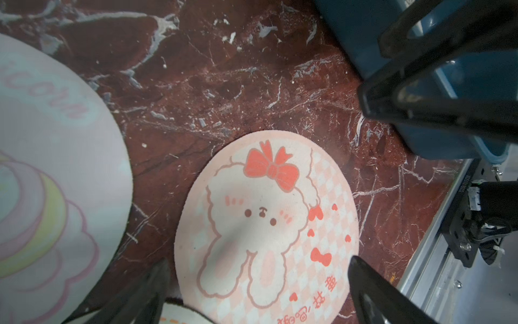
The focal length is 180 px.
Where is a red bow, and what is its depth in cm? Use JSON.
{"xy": [257, 164], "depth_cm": 15.9}
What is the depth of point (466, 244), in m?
0.26
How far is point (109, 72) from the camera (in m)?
0.13
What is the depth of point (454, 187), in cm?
29.0
